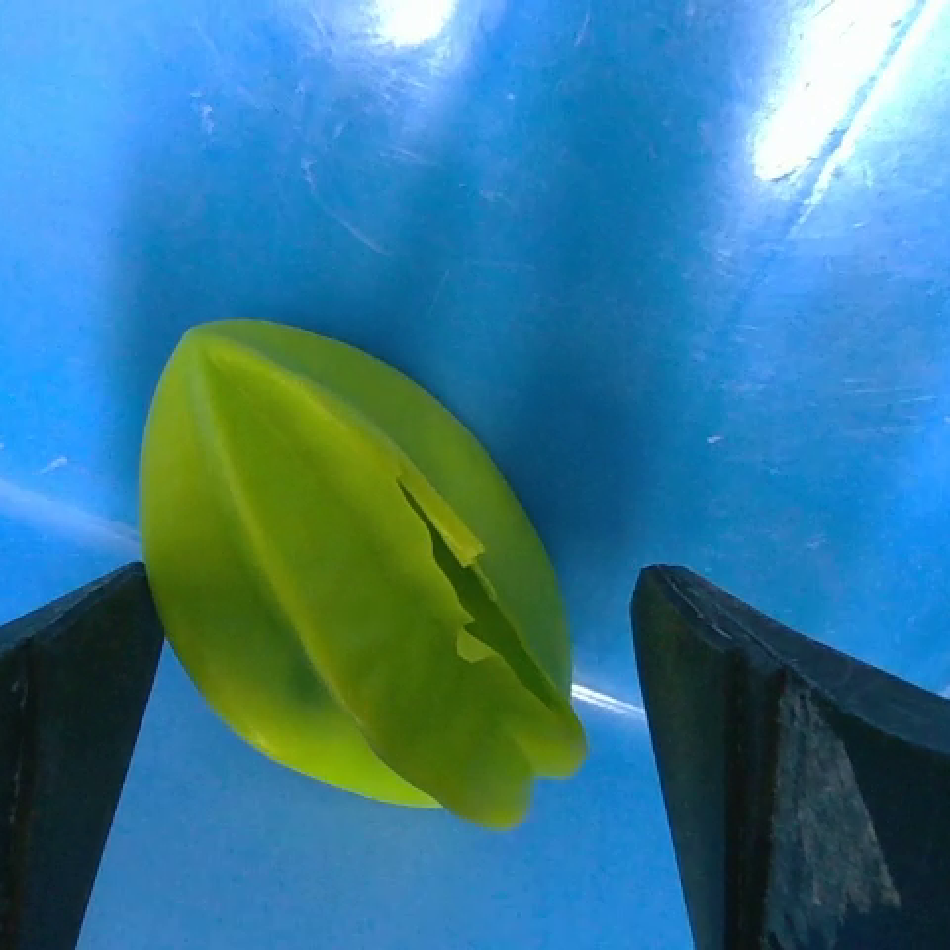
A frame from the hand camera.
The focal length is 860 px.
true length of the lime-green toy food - 9 cm
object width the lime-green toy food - 6 cm
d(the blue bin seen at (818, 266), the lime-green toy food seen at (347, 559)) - 9 cm
